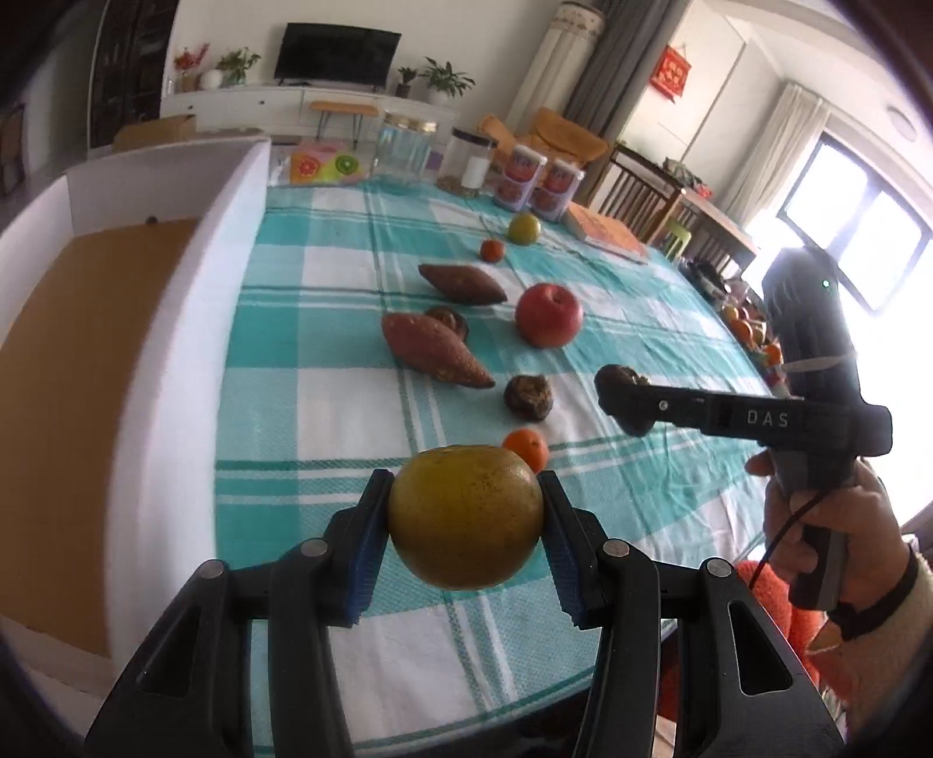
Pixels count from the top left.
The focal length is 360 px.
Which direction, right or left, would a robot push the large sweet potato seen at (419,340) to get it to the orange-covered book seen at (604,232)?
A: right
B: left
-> A: right
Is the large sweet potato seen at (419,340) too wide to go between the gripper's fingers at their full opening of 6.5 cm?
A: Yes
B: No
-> B: No
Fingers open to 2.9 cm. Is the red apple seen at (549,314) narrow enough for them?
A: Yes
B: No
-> B: No
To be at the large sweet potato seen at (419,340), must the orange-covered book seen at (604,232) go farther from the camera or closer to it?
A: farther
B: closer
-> B: closer
